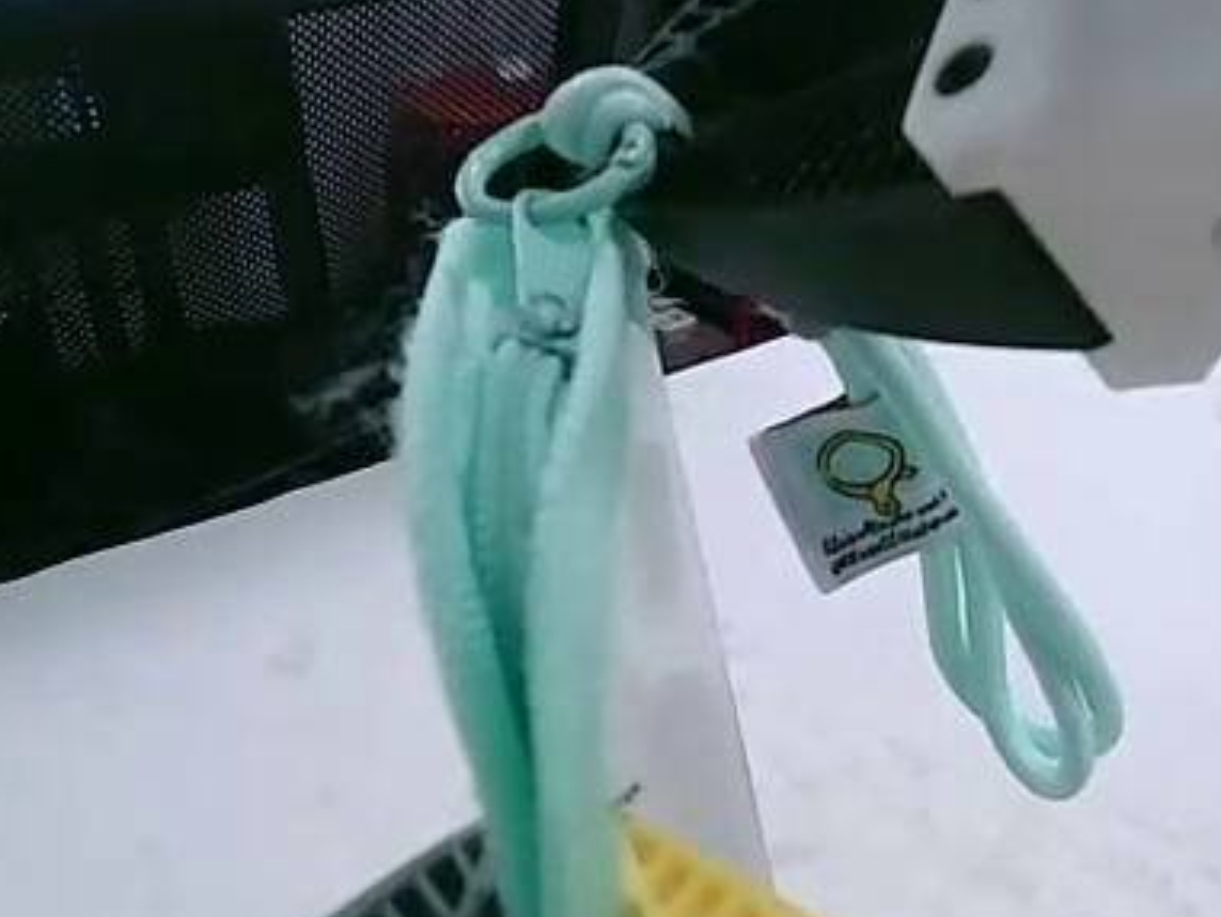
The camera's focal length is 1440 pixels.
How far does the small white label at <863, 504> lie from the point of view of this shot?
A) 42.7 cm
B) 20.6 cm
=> B)
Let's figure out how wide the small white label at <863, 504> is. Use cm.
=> 2.0 cm.
